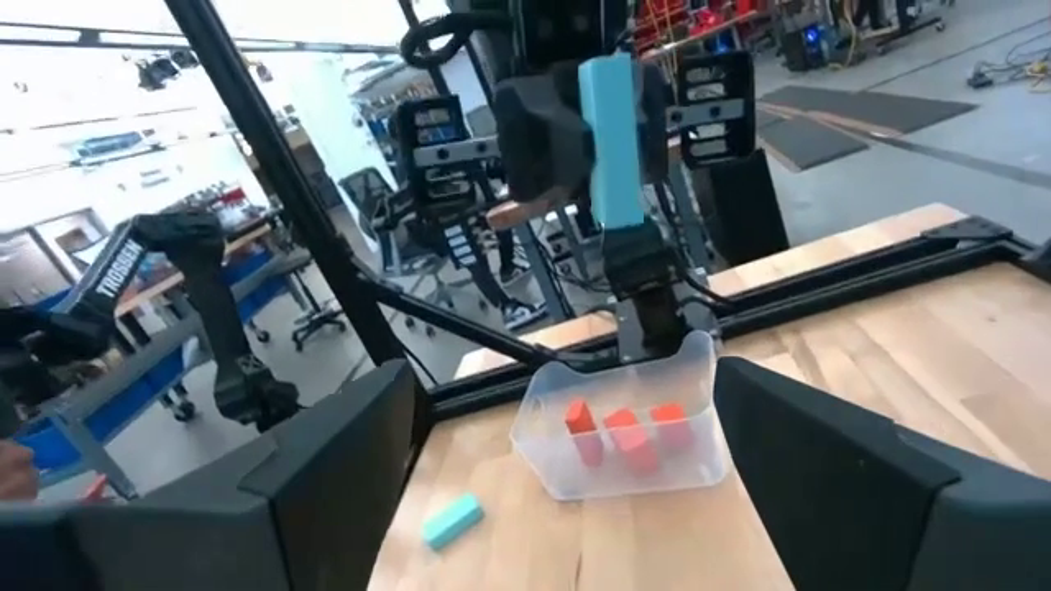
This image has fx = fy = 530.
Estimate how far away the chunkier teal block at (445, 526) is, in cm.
51.4
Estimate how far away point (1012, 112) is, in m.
2.948
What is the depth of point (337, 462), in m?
0.071
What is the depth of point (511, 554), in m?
0.484
